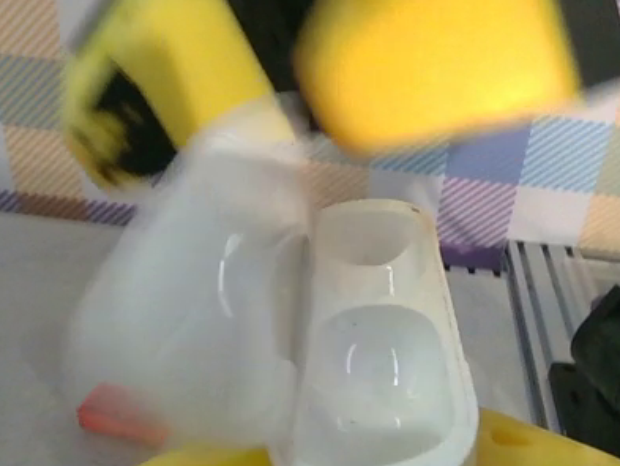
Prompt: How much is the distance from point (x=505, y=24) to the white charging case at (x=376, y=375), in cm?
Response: 4.8 centimetres

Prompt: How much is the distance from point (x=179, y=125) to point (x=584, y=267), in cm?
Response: 66.1 centimetres

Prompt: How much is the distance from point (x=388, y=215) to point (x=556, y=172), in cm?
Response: 65.8 centimetres

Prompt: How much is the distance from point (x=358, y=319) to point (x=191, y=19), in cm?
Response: 9.7 centimetres

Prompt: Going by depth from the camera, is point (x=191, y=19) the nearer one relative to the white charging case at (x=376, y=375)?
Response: No

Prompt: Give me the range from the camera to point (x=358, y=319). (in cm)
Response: 7.2 centimetres

